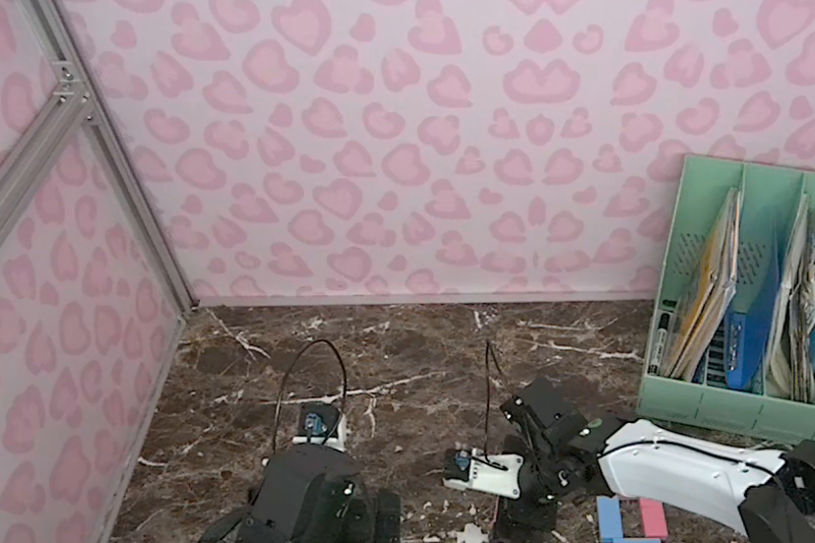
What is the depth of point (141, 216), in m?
1.103
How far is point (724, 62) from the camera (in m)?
0.970
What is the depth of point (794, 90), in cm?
99.6
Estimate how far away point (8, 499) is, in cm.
85.4
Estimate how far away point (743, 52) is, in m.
0.963
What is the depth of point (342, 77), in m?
0.983
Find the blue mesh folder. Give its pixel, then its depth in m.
(746, 320), 1.199 m
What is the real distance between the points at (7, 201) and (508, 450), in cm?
62.0
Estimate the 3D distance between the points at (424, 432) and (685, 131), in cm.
57.2
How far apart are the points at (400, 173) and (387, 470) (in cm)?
43.7
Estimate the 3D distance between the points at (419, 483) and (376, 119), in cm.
51.3
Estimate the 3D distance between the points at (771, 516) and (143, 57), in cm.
93.0
